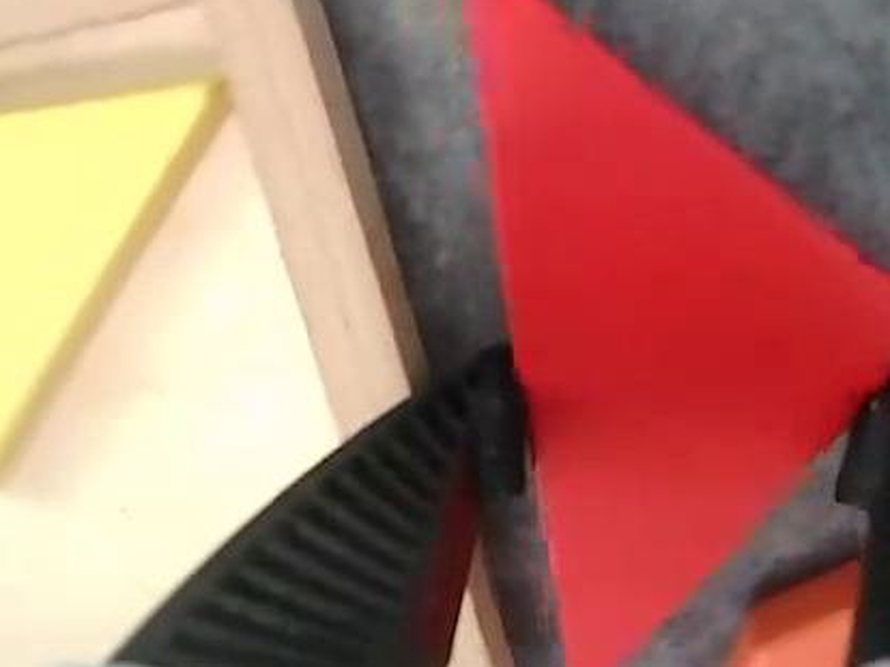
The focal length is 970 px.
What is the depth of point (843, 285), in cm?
10.8
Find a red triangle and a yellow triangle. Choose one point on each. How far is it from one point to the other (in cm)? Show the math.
Red triangle: at (704, 336), depth ≈ 11.0 cm
Yellow triangle: at (26, 209), depth ≈ 11.2 cm
Gap across the image ≈ 7.8 cm
Depth gap = 11.2 − 11.0 = 0.2 cm
Total distance = √(gap across the image² + depth gap²) = √(7.8² + 0.2²) = 7.8 cm
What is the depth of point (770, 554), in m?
0.130
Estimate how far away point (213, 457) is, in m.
0.128
